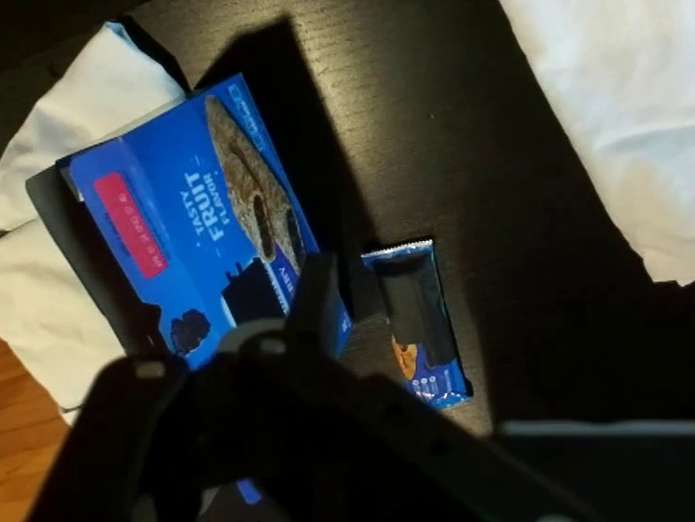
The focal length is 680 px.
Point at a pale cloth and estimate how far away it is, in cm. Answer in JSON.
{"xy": [32, 297], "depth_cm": 50.2}
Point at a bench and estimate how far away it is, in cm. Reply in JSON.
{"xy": [438, 105], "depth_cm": 43.9}
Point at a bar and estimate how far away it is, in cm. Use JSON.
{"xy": [418, 320], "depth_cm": 50.2}
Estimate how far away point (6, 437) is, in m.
1.538
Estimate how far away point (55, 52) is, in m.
0.467
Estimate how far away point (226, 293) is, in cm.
35.4
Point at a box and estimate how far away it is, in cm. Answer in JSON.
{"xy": [197, 205], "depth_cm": 35.4}
